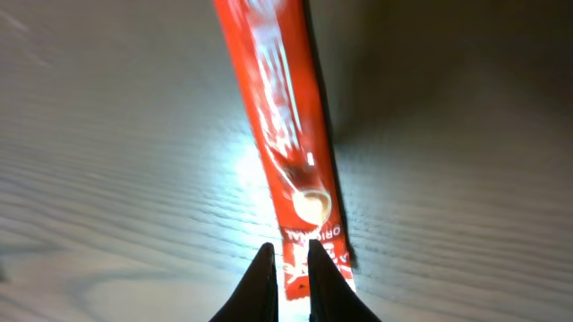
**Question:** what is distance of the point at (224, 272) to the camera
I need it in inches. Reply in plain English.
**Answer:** The depth of the point at (224, 272) is 6.3 in.

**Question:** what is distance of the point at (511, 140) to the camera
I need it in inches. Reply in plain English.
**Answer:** The depth of the point at (511, 140) is 4.2 in.

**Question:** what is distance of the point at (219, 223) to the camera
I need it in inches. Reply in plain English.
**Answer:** The depth of the point at (219, 223) is 5.8 in.

